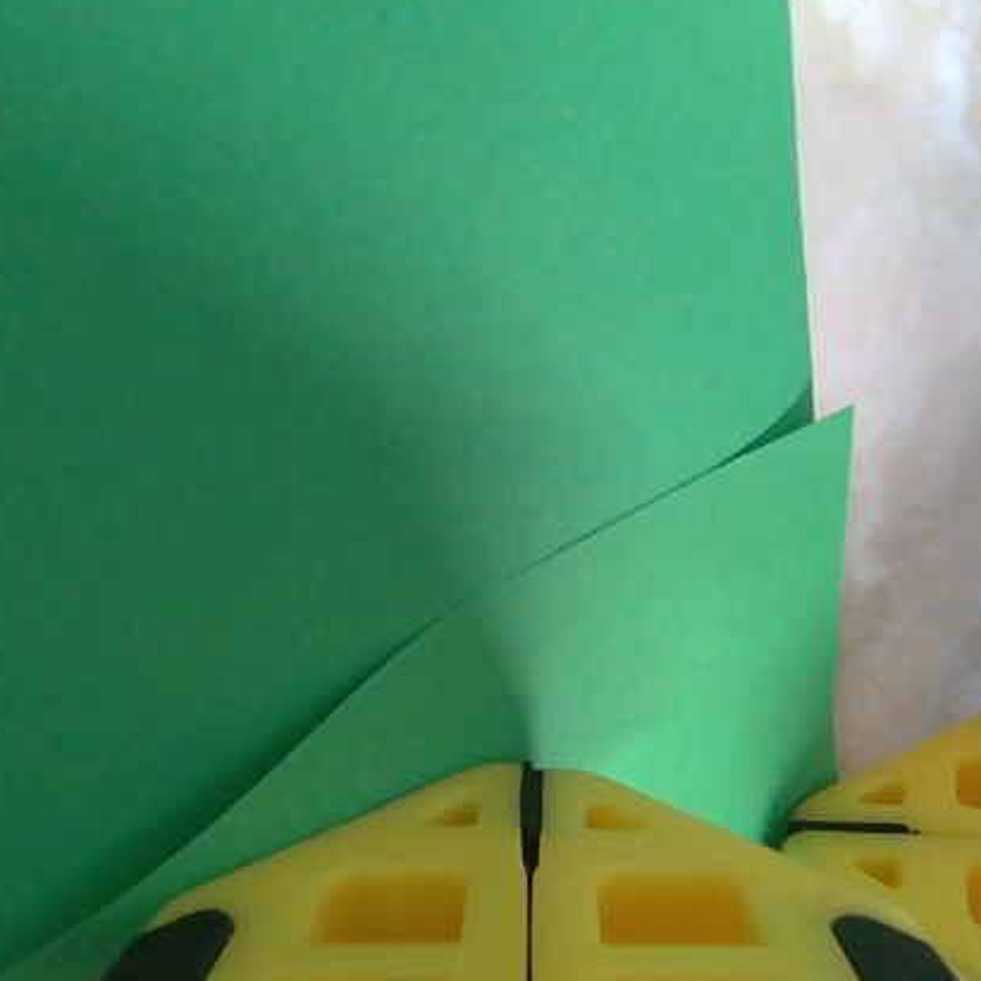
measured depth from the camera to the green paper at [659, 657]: 102 mm
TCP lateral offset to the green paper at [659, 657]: Right 14 mm
